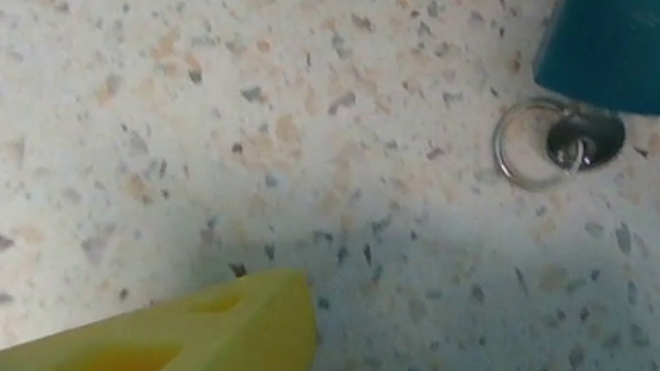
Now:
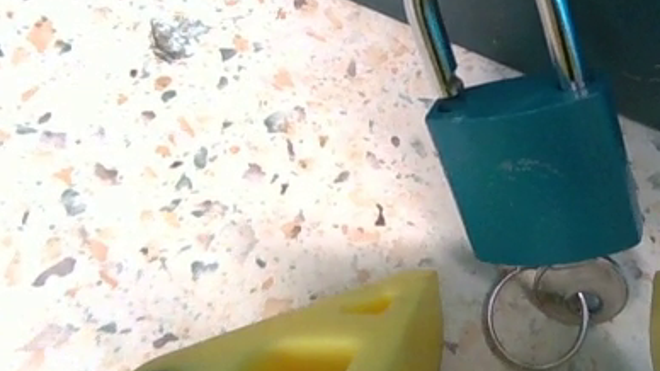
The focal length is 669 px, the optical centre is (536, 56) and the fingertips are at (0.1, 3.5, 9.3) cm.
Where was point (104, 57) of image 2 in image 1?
out of view
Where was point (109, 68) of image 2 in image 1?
out of view
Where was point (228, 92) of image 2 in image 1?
out of view
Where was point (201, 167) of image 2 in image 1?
[434, 16]
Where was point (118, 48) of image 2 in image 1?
out of view
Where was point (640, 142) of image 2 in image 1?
out of view
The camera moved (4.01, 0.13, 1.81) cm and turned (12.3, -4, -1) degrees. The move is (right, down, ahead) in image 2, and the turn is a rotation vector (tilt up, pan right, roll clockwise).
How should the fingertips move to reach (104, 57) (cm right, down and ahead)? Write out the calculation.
In image 1: out of view, so can't triangulate
Depth by eye: about 10.1 cm
Right of the camera = (x - centre x) * depth / focal length = (104 - 536) * 10.1 / 669 = -6.5 cm
Down from the camera = (y - centre y) * depth / focal length = (57 - 56) * 10.1 / 669 = 0.0 cm
From the fingertips = (right, down, depth) - fingertips = (-6.5, 0.0, 10.1) - (0.1, 3.5, 9.3) = (-6.6, -3.5, 0.8) cm
Would the fingertips close on that exact spot? no
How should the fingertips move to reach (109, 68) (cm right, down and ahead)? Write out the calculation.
In image 1: out of view, so can't triangulate
Depth by eye: about 10.1 cm
Right of the camera = (x - centre x) * depth / focal length = (109 - 536) * 10.1 / 669 = -6.4 cm
Down from the camera = (y - centre y) * depth / focal length = (68 - 56) * 10.1 / 669 = 0.2 cm
From the fingertips = (right, down, depth) - fingertips = (-6.4, 0.2, 10.1) - (0.1, 3.5, 9.3) = (-6.5, -3.3, 0.8) cm
Would the fingertips close on that exact spot? no
